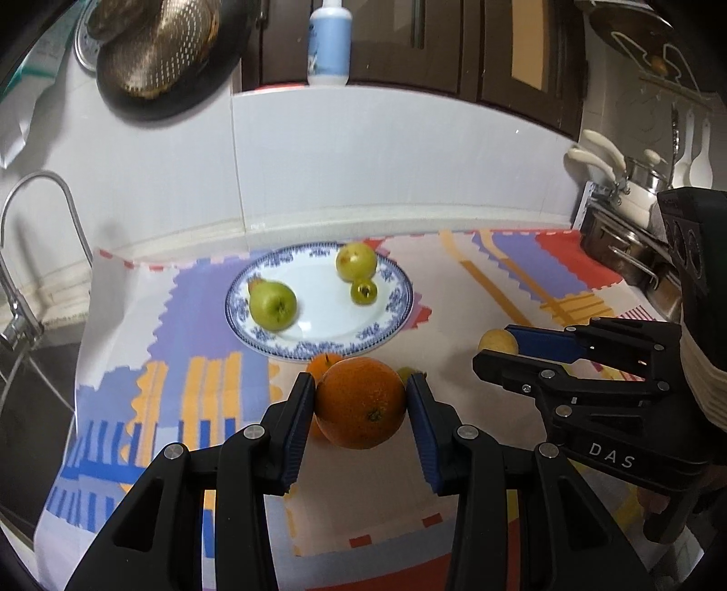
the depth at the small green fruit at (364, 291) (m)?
Looks like 0.302 metres.
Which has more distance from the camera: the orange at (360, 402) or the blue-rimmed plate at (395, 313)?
The blue-rimmed plate.
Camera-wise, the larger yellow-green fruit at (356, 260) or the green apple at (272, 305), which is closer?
The green apple is closest.
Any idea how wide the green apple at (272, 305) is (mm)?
49 millimetres wide.
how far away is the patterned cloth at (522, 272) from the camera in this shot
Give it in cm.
The camera is 39.8 centimetres from the patterned cloth at (522, 272).
